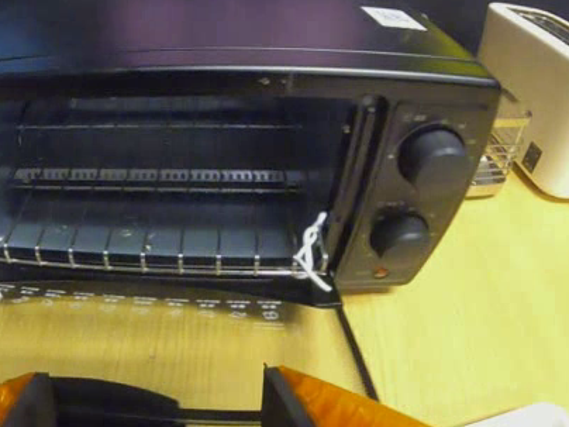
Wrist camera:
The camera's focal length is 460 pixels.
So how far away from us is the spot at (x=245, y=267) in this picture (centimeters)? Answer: 29.2 centimeters
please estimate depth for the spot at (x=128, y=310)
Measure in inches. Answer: 11.7 inches
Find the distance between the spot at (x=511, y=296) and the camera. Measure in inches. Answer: 13.6 inches
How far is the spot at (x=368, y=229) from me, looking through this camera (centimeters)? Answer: 26.9 centimeters
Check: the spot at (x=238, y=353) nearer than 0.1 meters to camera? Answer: no
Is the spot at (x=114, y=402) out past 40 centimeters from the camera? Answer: no
